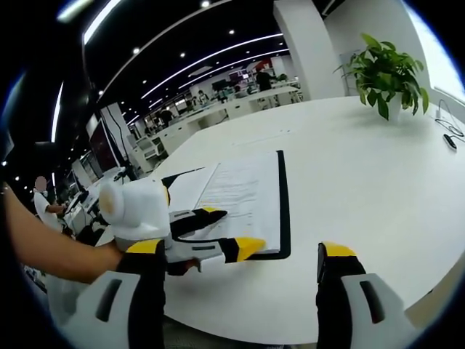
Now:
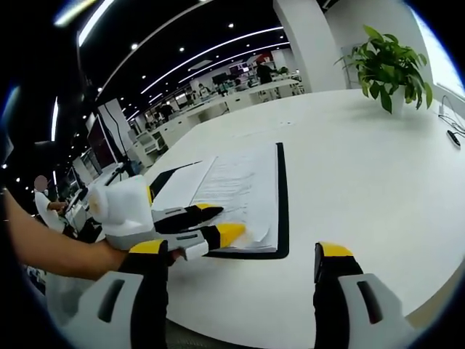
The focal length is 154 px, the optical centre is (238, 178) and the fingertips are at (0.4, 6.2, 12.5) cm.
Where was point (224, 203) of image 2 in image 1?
[227, 208]
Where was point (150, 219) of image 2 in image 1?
[168, 224]
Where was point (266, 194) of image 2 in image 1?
[268, 200]
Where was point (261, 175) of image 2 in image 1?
[264, 182]
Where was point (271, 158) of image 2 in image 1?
[272, 165]
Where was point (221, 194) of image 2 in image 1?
[224, 199]
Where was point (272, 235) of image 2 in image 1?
[274, 237]
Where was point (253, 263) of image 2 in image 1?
[256, 263]
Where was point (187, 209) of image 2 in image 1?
[196, 211]
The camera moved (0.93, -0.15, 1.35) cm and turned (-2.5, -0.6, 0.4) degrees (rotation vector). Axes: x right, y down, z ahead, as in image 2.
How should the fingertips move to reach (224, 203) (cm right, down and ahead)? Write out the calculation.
Match in image 1: (227, 208)
Lens distortion: small
Without the rotation = (227, 208) rotated by (2.5, 0.6, -0.4) degrees = (229, 201)
Disparity in x = 229 - 224 = 5 px, too small to triangulate
Estimated depth ≈ 27.7 cm
Right of the camera = (x - centre x) * depth / focal length = (224 - 238) * 27.7 / 154 = -2.5 cm
Down from the camera = (y - centre y) * depth / focal length = (203 - 178) * 27.7 / 154 = 4.5 cm
From the fingertips = (right, down, depth) - fingertips = (-2.5, 4.5, 27.7) - (0.4, 6.2, 12.5) = (-2.9, -1.7, 15.2) cm
If I closed now, would that point be between the fingertips? no
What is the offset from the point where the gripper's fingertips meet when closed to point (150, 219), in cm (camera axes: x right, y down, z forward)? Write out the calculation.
Match in image 1: (168, 224)
Lens distortion: too large to triangulate
Estimated depth ≈ 13.5 cm
Right of the camera ≈ -9.0 cm
Down from the camera ≈ 4.2 cm
From the fingertips = (right, down, depth) - fingertips = (-9.0, 4.2, 13.5) - (0.4, 6.2, 12.5) = (-9.4, -2.0, 1.0) cm
If I closed now, would that point be between the fingertips? no
